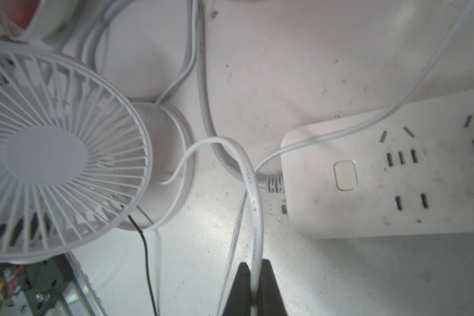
How far away is the white power strip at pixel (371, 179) from the hand's fingertips?
About 9.2 cm.

Left/right offset of the small white fan with respect to the end effector?
Left by 13.6 cm.

Looking at the wrist feed, should the fingers be moved up or down to point at the small white fan?
Up.

Question for the scene: gripper goes 3 cm ahead in its facing direction — is the small white fan still beyond it? (yes/no)
Yes.

